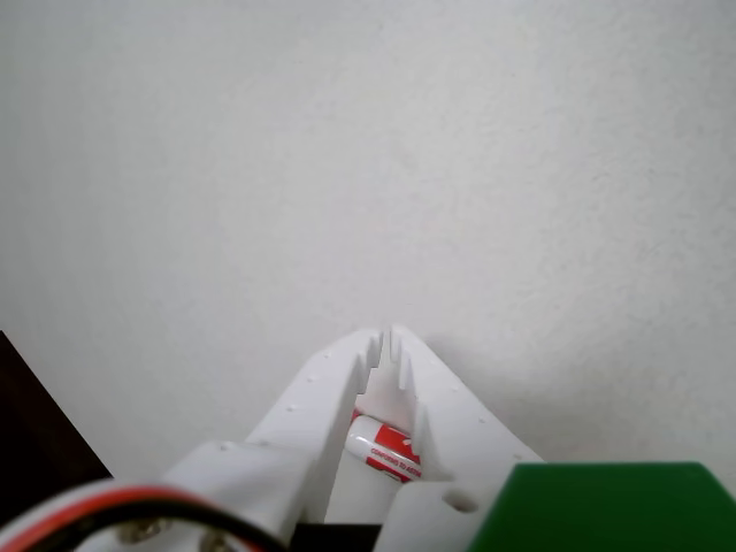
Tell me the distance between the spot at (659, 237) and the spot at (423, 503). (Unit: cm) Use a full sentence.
The distance of the spot at (659, 237) from the spot at (423, 503) is about 12.2 centimeters.

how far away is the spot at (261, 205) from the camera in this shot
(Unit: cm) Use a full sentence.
Measured from the camera, the spot at (261, 205) is 18.4 centimeters away.

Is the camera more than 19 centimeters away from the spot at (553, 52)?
No.

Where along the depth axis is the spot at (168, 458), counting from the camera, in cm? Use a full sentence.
The spot at (168, 458) appears at a camera distance of 23.7 centimeters.

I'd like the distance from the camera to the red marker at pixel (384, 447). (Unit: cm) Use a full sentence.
The red marker at pixel (384, 447) has a depth from the camera of 16.8 centimeters.

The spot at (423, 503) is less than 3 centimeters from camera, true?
No.

